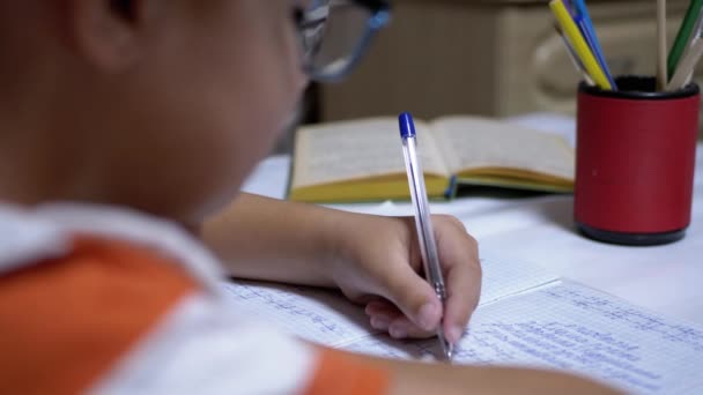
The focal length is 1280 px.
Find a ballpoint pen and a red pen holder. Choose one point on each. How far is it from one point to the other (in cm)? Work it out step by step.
Ballpoint pen: at (423, 218), depth ≈ 73.3 cm
Red pen holder: at (635, 162), depth ≈ 82.7 cm
Gap in the image plane ≈ 14.6 cm
Depth gap = 82.7 - 73.3 = 9.4 cm
Straight-line distance = √(gap in the image plane² + depth gap²) = √(14.6² + 9.4²) = 17.4 cm
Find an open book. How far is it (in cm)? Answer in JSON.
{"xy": [439, 157], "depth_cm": 101.0}
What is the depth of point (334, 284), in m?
0.761
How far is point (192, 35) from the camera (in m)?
0.534
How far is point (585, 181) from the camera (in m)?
0.852
